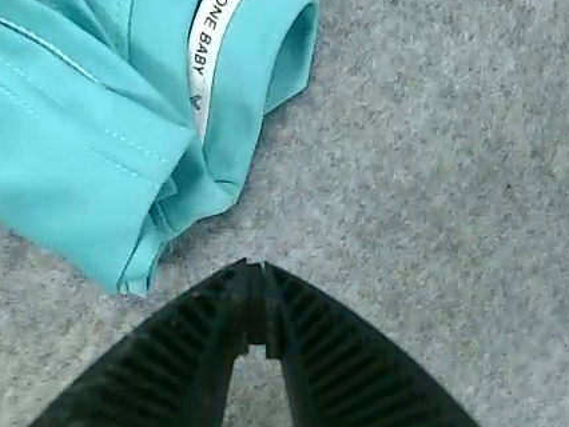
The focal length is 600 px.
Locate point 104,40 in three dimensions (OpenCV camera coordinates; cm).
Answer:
(-5.7, -5.5, 19.3)

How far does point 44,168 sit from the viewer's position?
7.42 inches

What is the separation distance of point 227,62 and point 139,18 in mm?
31

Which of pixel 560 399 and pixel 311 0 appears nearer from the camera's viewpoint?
pixel 311 0

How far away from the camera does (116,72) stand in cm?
18.8

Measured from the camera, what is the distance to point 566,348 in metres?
0.278

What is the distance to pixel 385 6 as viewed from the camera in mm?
220

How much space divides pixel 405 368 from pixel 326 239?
5.42 inches

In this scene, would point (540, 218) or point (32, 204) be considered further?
point (540, 218)

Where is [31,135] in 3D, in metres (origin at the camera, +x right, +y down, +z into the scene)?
(-0.077, -0.024, 0.188)

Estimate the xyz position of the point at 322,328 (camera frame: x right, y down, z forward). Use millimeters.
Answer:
(7, 21, 113)

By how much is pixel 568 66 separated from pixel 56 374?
231 millimetres

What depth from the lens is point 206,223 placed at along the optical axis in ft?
0.736

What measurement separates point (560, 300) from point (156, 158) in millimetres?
190

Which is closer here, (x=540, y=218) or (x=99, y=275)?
(x=99, y=275)

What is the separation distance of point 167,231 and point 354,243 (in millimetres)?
75

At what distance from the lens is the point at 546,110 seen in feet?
0.804

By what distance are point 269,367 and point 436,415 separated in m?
0.162

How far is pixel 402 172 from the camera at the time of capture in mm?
238

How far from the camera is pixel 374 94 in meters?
0.227

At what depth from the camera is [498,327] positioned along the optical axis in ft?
0.870
